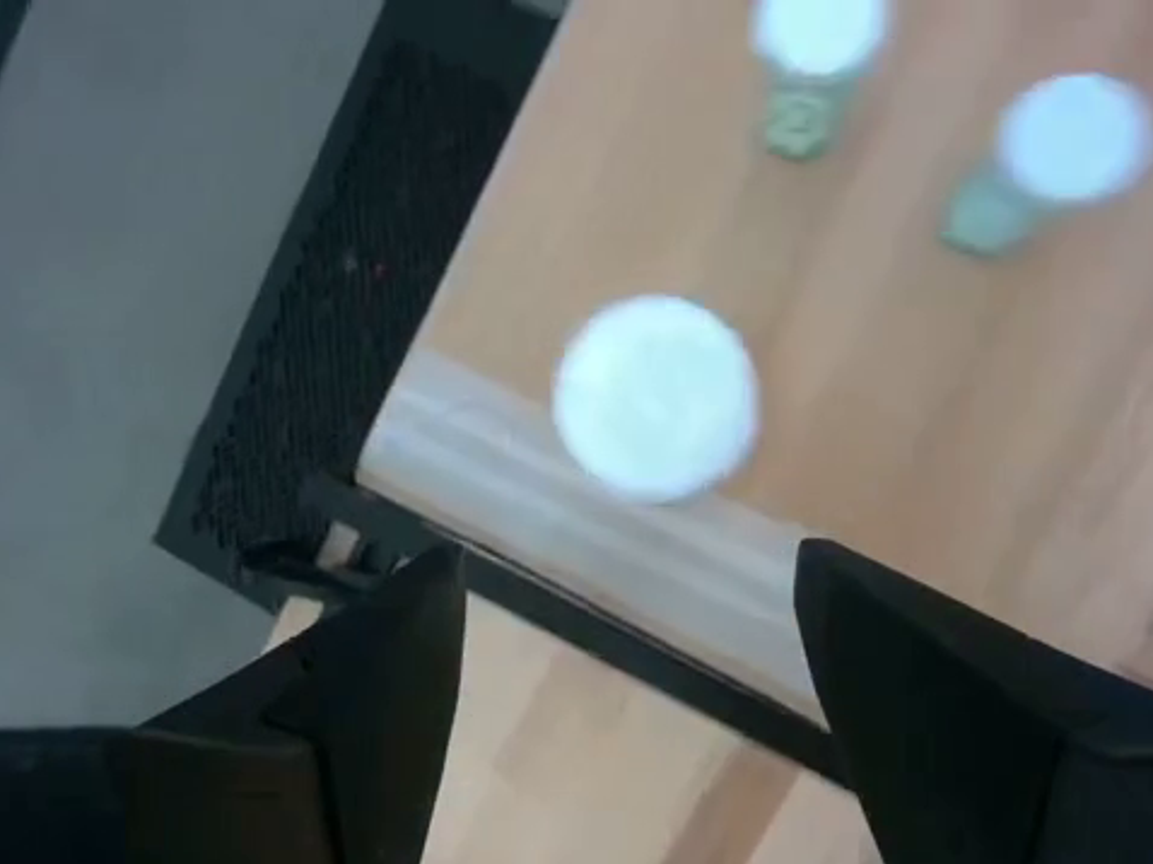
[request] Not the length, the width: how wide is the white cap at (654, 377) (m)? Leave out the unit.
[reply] 0.045
